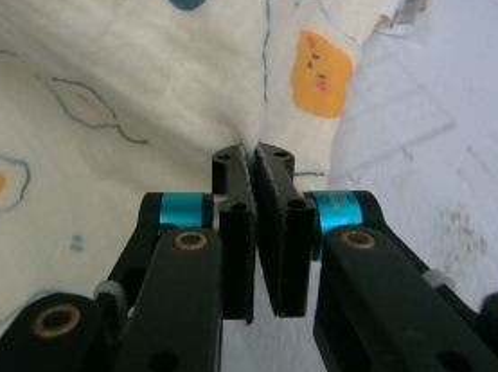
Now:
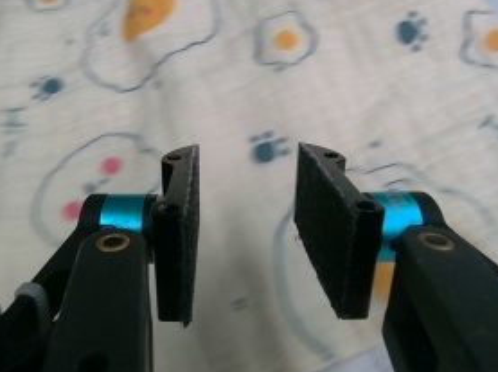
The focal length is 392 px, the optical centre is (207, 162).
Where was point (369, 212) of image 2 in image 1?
on the gripper
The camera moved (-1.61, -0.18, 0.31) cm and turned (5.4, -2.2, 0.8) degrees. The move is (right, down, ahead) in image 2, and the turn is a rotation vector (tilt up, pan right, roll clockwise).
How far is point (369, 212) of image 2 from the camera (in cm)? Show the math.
Match in image 1: it moves with the camera, so can't triangulate
Estimated depth ≈ 7.0 cm
